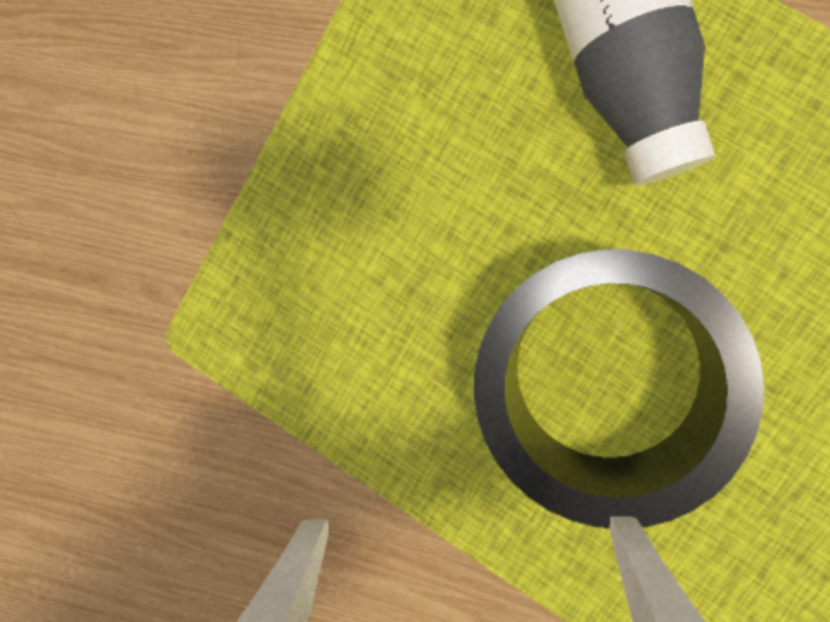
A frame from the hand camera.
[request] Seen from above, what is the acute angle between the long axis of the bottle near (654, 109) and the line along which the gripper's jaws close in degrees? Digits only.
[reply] 72
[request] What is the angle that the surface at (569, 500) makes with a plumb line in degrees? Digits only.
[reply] 89
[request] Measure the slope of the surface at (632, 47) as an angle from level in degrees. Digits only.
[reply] 13
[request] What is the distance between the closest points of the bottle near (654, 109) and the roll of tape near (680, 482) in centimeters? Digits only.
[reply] 2.6
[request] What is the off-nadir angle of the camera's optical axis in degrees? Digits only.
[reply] 16
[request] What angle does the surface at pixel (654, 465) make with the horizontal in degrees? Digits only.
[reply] 90
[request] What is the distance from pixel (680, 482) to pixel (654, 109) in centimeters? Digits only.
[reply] 13.0
